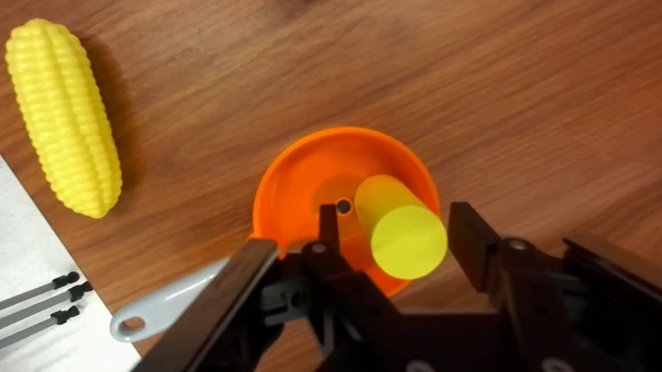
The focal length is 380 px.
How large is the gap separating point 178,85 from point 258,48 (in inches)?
1.78

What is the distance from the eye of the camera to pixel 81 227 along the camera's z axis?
0.20 m

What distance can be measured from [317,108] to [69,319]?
1.08 metres

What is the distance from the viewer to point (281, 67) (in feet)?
0.64

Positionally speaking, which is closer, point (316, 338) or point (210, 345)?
point (210, 345)

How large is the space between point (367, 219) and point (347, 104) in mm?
73

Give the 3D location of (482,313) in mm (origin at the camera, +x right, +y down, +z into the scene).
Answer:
(39, 32, 97)

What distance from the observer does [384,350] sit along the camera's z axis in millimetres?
73

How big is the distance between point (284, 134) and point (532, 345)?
0.15m

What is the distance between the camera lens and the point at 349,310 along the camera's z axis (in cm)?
8.7

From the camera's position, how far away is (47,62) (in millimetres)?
165

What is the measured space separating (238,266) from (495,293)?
0.262 ft

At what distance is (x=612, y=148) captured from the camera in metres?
0.20

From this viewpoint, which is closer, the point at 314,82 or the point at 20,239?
the point at 314,82

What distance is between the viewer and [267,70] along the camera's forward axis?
19.5 centimetres

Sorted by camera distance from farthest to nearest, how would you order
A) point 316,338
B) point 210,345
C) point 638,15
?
1. point 638,15
2. point 316,338
3. point 210,345

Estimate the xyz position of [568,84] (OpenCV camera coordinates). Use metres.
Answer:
(0.124, -0.053, 0.198)

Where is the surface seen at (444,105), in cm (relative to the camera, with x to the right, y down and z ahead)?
(6.0, -4.3, 20.0)

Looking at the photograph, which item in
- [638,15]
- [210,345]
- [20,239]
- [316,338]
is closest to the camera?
[210,345]

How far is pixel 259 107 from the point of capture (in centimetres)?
19.9

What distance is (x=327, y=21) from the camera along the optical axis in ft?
0.62

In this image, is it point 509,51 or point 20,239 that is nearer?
point 509,51

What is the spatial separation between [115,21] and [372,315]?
189 mm
